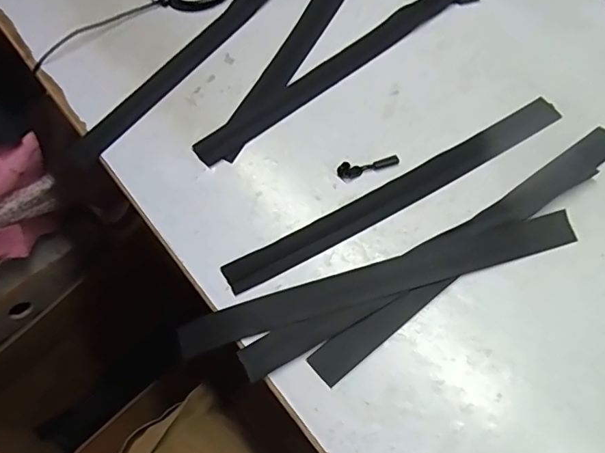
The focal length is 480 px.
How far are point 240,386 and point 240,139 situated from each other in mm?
258

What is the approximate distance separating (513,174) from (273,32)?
0.29 metres

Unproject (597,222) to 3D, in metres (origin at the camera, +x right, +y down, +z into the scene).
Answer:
(0.260, -0.003, 0.416)

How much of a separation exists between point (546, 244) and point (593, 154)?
4.20 inches

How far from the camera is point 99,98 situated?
19.95 inches

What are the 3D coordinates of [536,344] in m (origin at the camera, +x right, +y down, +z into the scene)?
(0.191, 0.097, 0.374)

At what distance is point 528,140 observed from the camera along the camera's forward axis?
0.46 metres

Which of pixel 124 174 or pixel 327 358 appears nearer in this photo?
pixel 327 358

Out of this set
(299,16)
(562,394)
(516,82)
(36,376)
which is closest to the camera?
(562,394)

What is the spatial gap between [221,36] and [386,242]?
30.3 centimetres

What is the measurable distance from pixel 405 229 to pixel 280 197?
11.9 cm

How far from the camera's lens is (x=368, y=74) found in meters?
0.51

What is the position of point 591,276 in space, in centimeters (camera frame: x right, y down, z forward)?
(24.6, 4.3, 39.6)

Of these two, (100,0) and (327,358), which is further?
(100,0)

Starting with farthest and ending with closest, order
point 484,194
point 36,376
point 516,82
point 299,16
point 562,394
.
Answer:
point 36,376, point 299,16, point 516,82, point 484,194, point 562,394

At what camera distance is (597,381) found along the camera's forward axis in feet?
1.18

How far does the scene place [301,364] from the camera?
376mm

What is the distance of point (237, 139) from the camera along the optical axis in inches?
19.02

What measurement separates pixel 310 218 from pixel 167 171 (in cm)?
14.7

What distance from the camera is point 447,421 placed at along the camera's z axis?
35.0 centimetres

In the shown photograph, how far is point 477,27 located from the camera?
52.7cm

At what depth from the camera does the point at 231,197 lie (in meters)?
0.46

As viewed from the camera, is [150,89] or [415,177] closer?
[415,177]
